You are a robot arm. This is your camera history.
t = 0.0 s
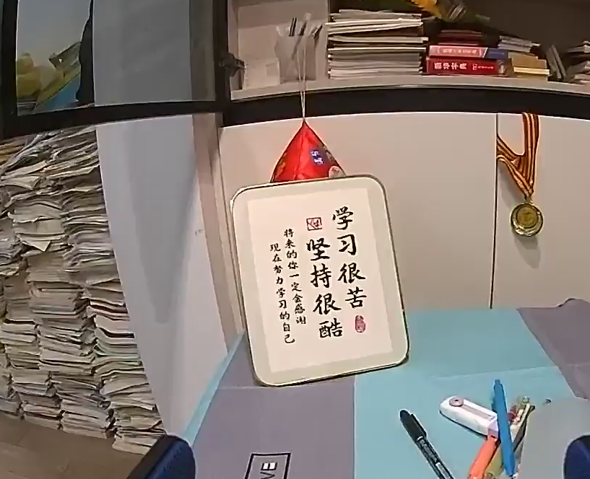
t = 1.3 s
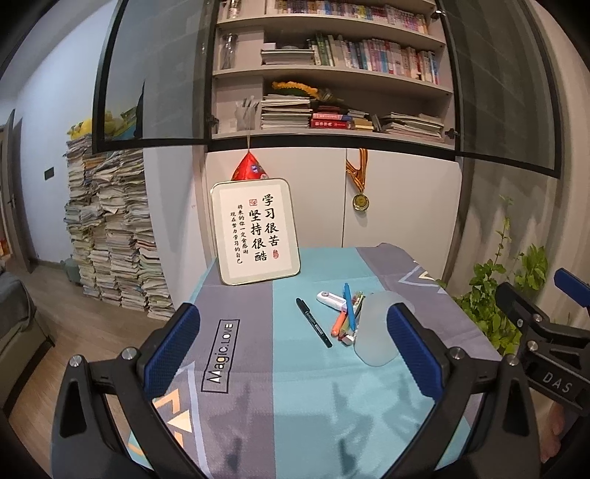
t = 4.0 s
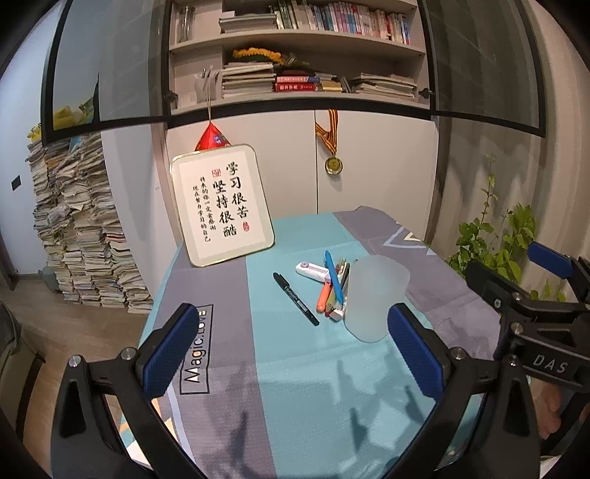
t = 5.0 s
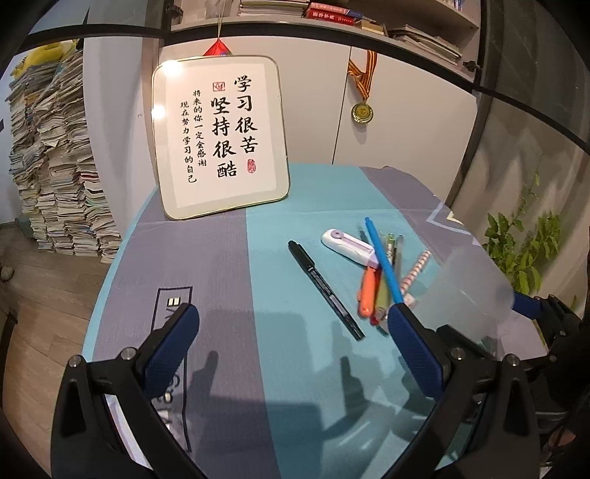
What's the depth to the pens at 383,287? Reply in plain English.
About 8.4 inches from the camera.

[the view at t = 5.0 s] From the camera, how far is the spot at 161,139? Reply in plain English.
9.5 inches or so.

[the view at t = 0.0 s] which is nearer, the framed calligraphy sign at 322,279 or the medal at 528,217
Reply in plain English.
The framed calligraphy sign, it seems.

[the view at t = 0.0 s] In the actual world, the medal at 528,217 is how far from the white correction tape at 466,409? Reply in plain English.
I get 18.5 inches.

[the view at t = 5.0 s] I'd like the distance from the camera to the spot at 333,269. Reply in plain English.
I'd say 9.8 inches.

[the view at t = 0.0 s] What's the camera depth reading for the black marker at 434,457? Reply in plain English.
13.6 inches or so.

